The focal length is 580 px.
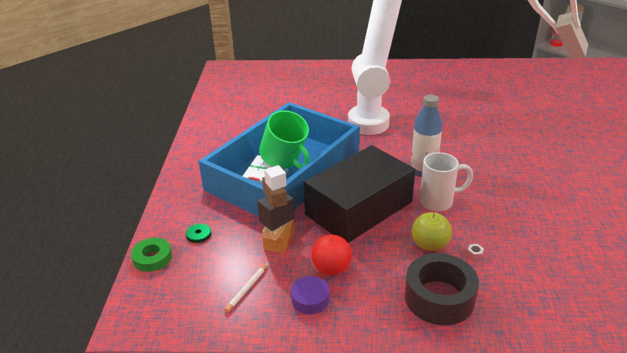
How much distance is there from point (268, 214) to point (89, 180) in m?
1.792

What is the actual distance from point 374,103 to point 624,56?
1.505 meters

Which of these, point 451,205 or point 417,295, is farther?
point 451,205

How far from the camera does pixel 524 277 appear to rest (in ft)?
3.313

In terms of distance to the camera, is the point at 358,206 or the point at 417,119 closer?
the point at 358,206

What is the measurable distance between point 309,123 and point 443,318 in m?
0.602

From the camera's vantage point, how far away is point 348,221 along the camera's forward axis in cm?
106.0

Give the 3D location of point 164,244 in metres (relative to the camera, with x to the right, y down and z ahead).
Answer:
(-0.275, 0.125, 1.071)

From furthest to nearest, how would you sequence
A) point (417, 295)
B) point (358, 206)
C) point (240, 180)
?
point (240, 180) > point (358, 206) > point (417, 295)

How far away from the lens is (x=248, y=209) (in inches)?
46.01

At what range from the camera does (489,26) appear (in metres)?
2.629

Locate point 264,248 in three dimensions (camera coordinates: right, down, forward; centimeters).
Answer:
(-9.0, 13.3, 107.9)

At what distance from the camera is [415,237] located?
3.447 feet

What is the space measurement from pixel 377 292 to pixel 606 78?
1044 millimetres

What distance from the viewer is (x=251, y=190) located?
113.1cm

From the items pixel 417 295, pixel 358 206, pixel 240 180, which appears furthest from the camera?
pixel 240 180

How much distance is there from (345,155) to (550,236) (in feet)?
1.465

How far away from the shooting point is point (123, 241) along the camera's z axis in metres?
2.237

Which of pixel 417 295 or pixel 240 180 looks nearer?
pixel 417 295

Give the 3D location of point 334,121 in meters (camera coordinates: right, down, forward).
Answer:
(0.048, -0.124, 1.311)

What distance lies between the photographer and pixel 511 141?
136.0 cm

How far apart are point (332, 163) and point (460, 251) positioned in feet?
1.083

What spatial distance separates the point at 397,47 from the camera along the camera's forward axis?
2.699 metres
